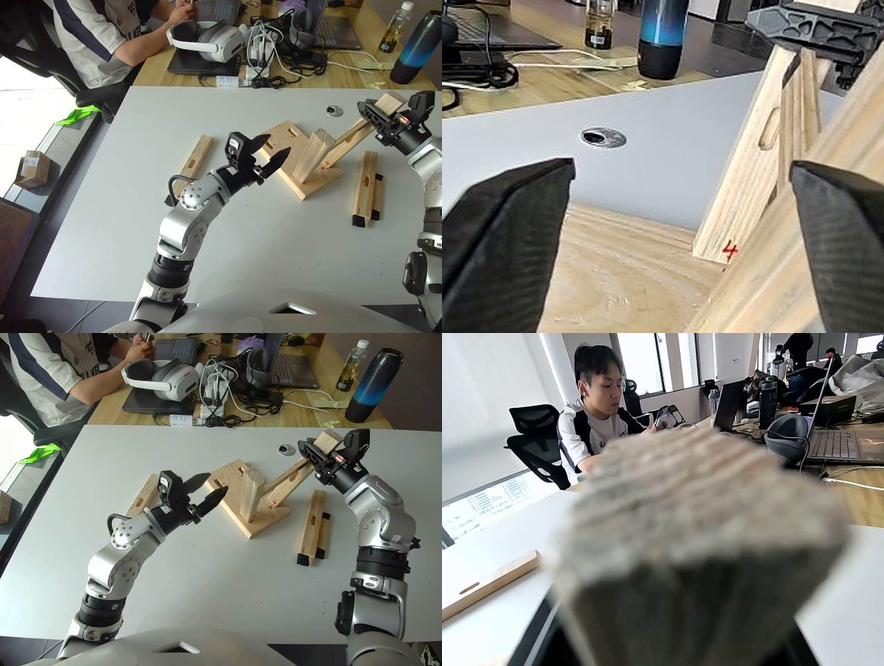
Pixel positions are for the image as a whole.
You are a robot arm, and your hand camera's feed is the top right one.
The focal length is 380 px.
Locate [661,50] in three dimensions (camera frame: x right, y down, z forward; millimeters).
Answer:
(-2, -233, 772)

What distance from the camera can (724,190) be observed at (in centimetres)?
26.8

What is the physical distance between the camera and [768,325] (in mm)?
158

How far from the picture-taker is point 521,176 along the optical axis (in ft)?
0.27

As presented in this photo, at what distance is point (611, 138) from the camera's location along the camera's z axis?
1.719 feet

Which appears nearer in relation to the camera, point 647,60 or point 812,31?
point 812,31

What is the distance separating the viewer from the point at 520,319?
74 millimetres

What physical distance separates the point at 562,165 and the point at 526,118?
1.579 ft

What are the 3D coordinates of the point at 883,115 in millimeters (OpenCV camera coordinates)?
(64, -15, 109)

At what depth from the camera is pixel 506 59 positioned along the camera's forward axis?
31.51 inches

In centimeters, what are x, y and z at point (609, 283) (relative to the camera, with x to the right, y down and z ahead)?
(-3.4, 7.5, 25.0)

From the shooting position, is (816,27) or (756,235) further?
(816,27)

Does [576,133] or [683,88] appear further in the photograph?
[683,88]

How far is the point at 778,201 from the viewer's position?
0.14m

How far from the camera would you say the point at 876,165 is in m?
0.11

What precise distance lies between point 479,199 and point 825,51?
22.9 centimetres

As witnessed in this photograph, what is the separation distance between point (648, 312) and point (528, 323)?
0.549ft

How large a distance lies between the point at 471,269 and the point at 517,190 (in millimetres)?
18

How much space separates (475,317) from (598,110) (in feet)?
1.86

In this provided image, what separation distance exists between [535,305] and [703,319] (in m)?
0.12

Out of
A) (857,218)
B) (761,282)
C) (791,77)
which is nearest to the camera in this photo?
(857,218)

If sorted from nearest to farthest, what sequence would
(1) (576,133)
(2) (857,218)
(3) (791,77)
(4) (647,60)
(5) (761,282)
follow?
(2) (857,218) < (5) (761,282) < (3) (791,77) < (1) (576,133) < (4) (647,60)

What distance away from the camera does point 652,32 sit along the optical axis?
76.4 centimetres
